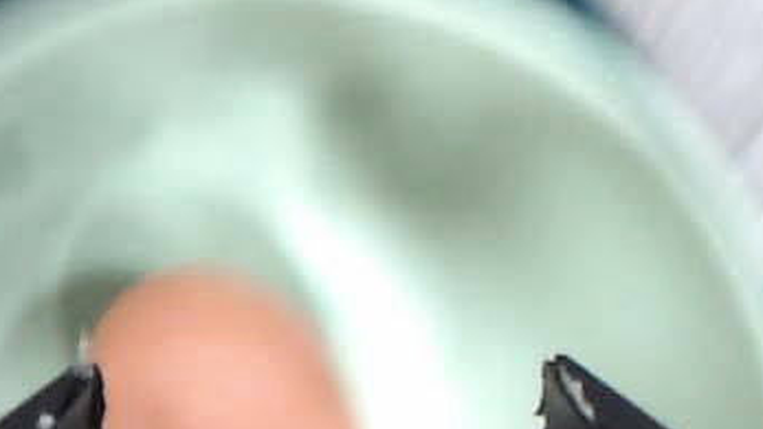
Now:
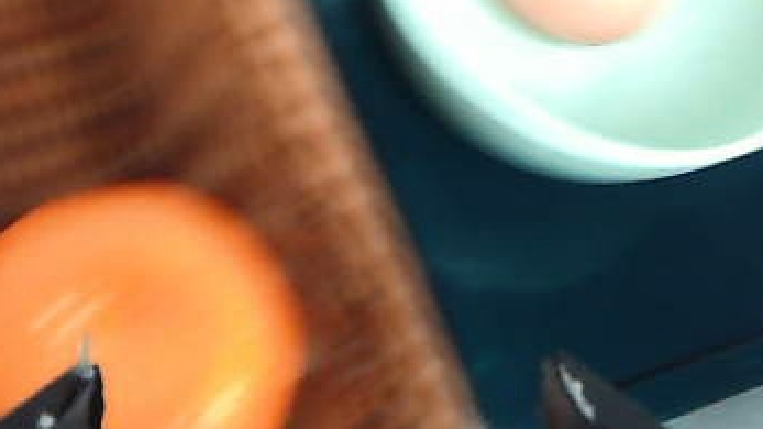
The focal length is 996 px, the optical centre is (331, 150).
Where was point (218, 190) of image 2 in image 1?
out of view
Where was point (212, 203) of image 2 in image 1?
out of view
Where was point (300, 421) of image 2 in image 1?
out of view
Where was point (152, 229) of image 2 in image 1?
out of view
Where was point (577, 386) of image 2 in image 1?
on the gripper
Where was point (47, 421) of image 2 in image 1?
on the gripper
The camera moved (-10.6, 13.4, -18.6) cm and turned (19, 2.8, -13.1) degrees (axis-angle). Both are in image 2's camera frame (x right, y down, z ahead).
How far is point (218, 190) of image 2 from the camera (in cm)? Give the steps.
Match in image 1: out of view, so can't triangulate
Depth by eye ≈ 26.3 cm
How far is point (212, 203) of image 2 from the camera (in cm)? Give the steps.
Match in image 1: out of view, so can't triangulate
Depth by eye ≈ 26.6 cm
